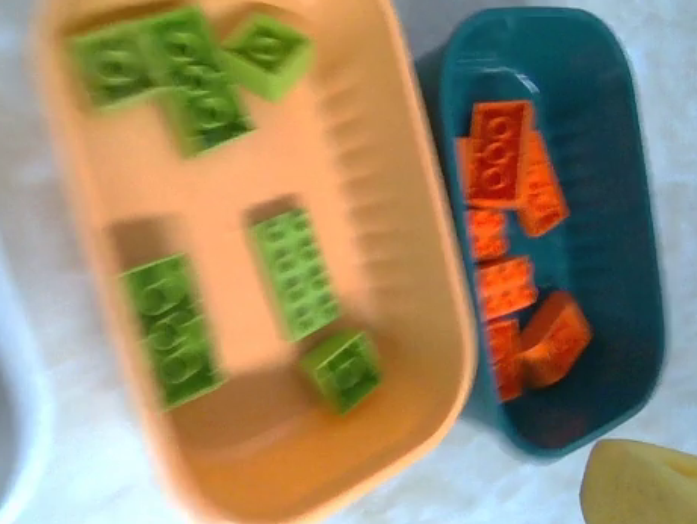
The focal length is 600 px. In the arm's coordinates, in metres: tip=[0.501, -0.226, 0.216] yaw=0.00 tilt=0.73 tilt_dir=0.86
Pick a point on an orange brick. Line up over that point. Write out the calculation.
Orange brick: pixel (502, 332)
Going straight down, the gripper lands at: (62, 352)
Error right in the image ≈ 0.252 m
Error up in the image ≈ 0.004 m
Image right, in the arm's axes = (cos(yaw), sin(yaw)) = (cos(0.00), sin(0.00)) = (1.000, 0.000)
Image up, in the arm's axes = (-sin(yaw), cos(yaw)) = (0.000, 1.000)
Move = error right × image right + error up × image up = 0.252 × (1.000, 0.000) + 0.004 × (0.000, 1.000) = (0.252, 0.004) m
New position = tip + move = (0.501, -0.226) + (0.252, 0.004) = (0.753, -0.222) m
Distance to move = √(0.252² + 0.004²) = 0.252 m
Lined up to begin with (within 0.02 m)? 0.252 ≥ 0.02, so no
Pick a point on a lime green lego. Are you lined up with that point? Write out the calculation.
Lime green lego: pixel (268, 56)
Going straight down, the gripper lands at: (62, 352)
Error right in the image ≈ 0.085 m
Error up in the image ≈ 0.141 m
Image right, in the arm's axes = (cos(yaw), sin(yaw)) = (cos(0.00), sin(0.00)) = (1.000, 0.000)
Image up, in the arm's axes = (-sin(yaw), cos(yaw)) = (0.000, 1.000)
Move = error right × image right + error up × image up = 0.085 × (1.000, 0.000) + 0.141 × (0.000, 1.000) = (0.085, 0.141) m
New position = tip + move = (0.501, -0.226) + (0.085, 0.141) = (0.586, -0.085) m
Distance to move = √(0.085² + 0.141²) = 0.165 m
Lined up (within 0.02 m)? 0.165 ≥ 0.02, so no
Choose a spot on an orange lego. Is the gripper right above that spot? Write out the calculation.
Orange lego: pixel (499, 124)
Going straight down, the gripper lands at: (62, 352)
Error right in the image ≈ 0.249 m
Error up in the image ≈ 0.132 m
Image right, in the arm's axes = (cos(yaw), sin(yaw)) = (cos(0.00), sin(0.00)) = (1.000, 0.000)
Image up, in the arm's axes = (-sin(yaw), cos(yaw)) = (0.000, 1.000)
Move = error right × image right + error up × image up = 0.249 × (1.000, 0.000) + 0.132 × (0.000, 1.000) = (0.249, 0.132) m
New position = tip + move = (0.501, -0.226) + (0.249, 0.132) = (0.750, -0.094) m
Distance to move = √(0.249² + 0.132²) = 0.282 m
Lined up (within 0.02 m)? 0.282 ≥ 0.02, so no
